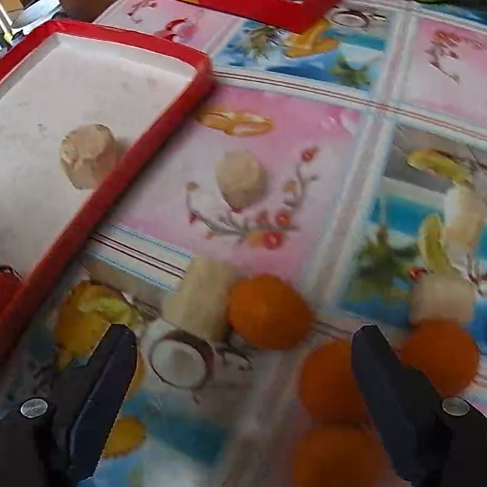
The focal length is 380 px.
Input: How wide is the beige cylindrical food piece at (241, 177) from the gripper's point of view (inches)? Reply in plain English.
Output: About 1.0 inches.
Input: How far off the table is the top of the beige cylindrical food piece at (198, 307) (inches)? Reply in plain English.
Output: It reaches 1.1 inches.
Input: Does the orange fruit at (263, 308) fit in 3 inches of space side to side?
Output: yes
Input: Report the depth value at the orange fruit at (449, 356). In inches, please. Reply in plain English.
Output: Approximately 5.1 inches.
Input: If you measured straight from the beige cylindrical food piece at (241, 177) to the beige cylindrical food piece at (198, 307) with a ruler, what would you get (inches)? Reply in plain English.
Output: They're about 2.9 inches apart.
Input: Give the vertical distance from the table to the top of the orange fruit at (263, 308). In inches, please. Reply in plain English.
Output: It reaches 1.2 inches.
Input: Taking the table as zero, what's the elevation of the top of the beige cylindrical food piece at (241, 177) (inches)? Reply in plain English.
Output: Its top is 0.9 inches up.
